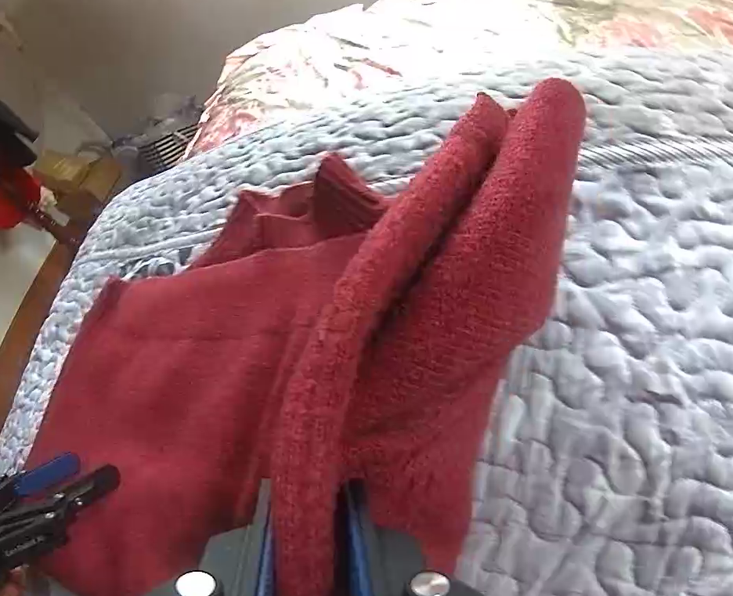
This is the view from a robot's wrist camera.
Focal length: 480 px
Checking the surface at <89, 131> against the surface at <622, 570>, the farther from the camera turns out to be the surface at <89, 131>.
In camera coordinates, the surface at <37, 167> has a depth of 75.2 inches.
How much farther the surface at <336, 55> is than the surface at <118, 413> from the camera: 28.0 inches.
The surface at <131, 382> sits 13.4 inches from the camera.
